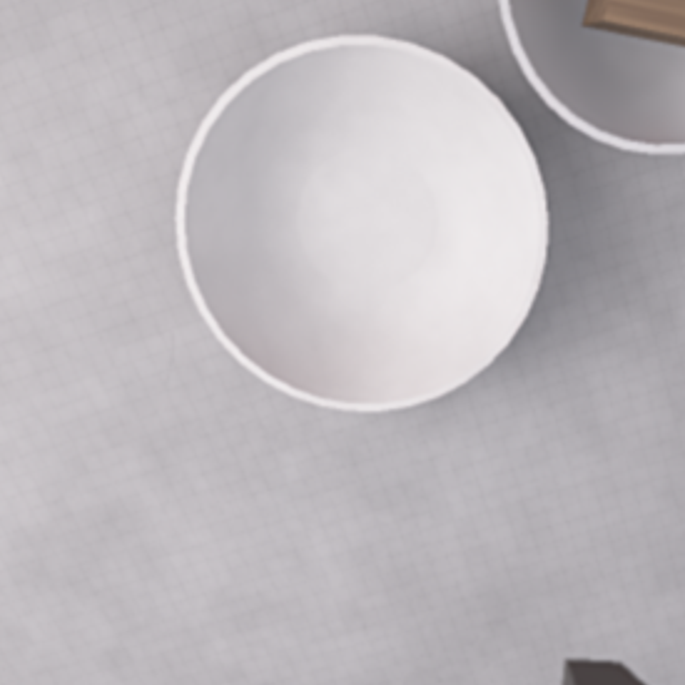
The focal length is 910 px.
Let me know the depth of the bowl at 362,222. about 412 millimetres
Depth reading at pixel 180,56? about 404 millimetres
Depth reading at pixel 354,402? about 394 millimetres
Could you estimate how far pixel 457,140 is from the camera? about 388 millimetres
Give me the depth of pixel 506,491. about 446 millimetres
